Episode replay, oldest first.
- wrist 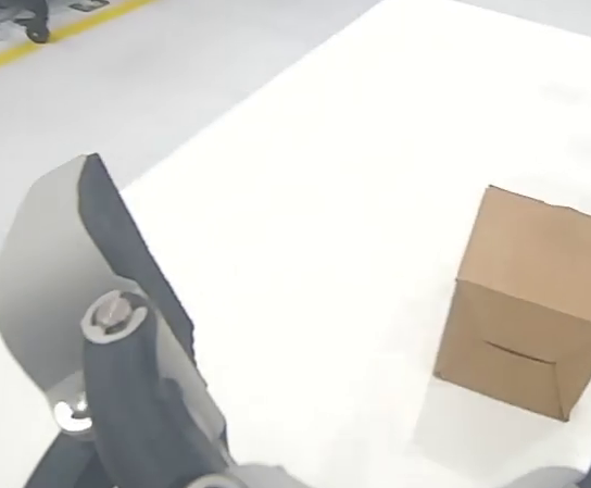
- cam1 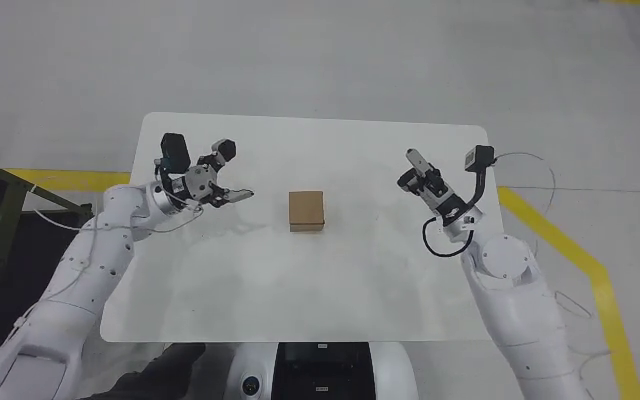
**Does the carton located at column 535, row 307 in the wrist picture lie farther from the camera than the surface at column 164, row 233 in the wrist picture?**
Nope

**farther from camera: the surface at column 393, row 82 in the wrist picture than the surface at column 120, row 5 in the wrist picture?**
Nope

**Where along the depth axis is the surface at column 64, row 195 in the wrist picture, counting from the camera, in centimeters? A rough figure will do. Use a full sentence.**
The distance between the lens and the surface at column 64, row 195 in the wrist picture is 10 centimeters.

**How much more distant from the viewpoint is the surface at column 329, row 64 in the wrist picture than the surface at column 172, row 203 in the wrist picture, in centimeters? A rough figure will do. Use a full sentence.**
The extra depth of the surface at column 329, row 64 in the wrist picture over the surface at column 172, row 203 in the wrist picture is 15 centimeters.

